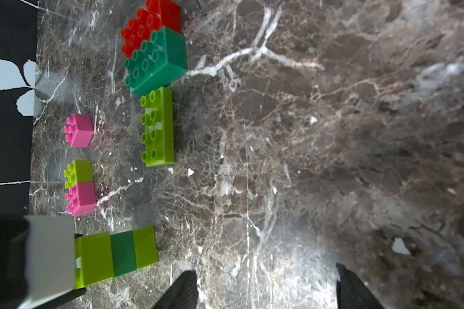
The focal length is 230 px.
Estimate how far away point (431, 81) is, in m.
0.094
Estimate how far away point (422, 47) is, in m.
0.096
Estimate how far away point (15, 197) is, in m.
0.559
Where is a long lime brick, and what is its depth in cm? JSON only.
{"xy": [143, 234], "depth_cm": 20.3}
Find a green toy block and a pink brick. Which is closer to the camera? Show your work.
Green toy block: at (156, 65), depth ≈ 18.9 cm
Pink brick: at (78, 130), depth ≈ 30.3 cm
Depths: 18.9 < 30.3
Answer: green toy block
